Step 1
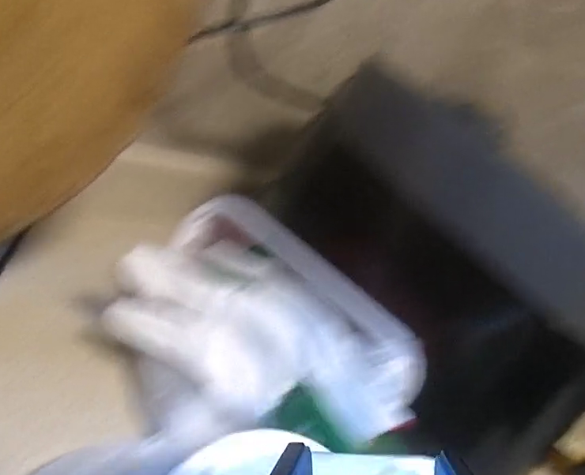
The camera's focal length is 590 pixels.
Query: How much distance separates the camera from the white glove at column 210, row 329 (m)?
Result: approx. 0.322 m
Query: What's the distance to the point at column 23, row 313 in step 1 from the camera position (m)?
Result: approx. 0.347 m
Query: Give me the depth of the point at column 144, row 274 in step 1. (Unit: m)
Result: approx. 0.322 m
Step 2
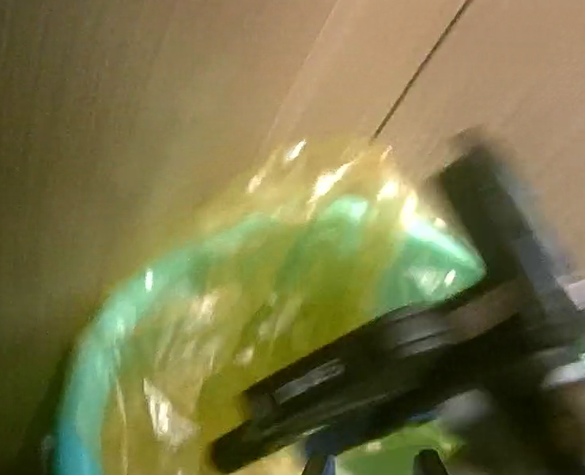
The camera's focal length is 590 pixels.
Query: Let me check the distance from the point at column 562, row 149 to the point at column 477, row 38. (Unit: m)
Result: approx. 0.083 m
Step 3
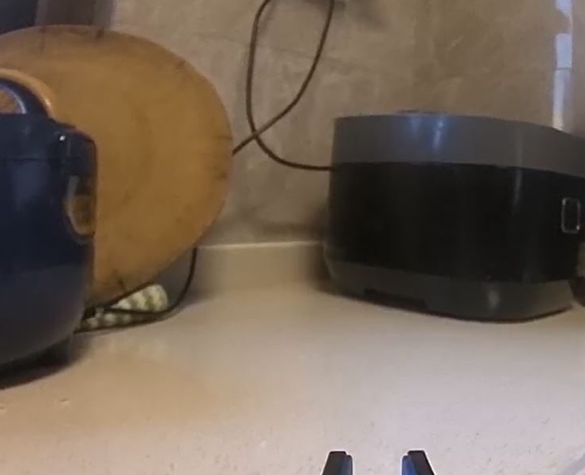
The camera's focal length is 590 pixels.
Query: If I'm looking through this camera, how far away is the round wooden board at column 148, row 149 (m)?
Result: approx. 0.619 m
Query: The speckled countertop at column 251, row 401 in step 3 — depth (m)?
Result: approx. 0.360 m
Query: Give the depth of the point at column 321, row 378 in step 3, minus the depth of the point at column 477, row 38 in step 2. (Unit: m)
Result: 0.097 m
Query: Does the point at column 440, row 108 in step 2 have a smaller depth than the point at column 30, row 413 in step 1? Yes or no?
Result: no
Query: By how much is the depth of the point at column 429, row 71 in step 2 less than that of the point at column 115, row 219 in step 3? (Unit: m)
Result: 0.248 m
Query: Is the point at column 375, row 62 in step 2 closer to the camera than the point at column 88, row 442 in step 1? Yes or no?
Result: no
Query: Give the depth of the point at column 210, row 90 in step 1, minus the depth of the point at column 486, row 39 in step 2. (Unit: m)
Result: 0.205 m
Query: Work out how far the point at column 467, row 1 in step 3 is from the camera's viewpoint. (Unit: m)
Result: approx. 0.937 m
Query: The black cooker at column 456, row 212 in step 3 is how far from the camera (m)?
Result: approx. 0.611 m
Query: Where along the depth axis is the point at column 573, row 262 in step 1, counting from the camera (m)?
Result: approx. 0.335 m
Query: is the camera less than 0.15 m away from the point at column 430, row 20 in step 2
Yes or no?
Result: no
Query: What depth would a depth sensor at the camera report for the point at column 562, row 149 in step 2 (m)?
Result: approx. 0.325 m
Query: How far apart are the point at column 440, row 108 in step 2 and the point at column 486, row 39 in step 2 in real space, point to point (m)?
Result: approx. 0.053 m
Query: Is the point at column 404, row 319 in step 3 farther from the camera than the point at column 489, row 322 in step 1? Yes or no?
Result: yes
